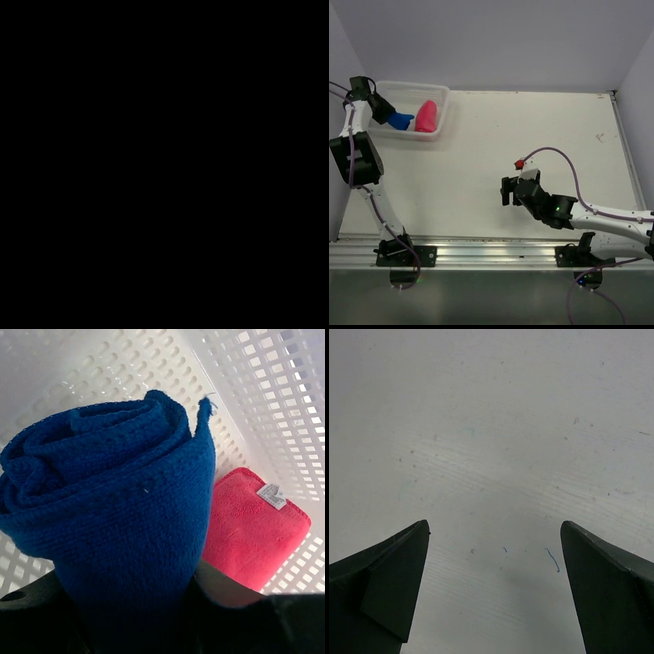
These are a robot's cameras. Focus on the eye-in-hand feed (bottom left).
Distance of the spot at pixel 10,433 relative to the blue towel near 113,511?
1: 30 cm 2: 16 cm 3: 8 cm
2
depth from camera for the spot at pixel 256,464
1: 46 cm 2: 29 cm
2
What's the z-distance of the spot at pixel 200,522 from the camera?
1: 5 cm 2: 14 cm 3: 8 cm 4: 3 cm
3
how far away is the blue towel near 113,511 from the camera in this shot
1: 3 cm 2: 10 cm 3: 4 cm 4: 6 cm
4
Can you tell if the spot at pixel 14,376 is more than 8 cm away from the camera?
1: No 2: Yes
2
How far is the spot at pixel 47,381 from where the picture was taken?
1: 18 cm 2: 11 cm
1
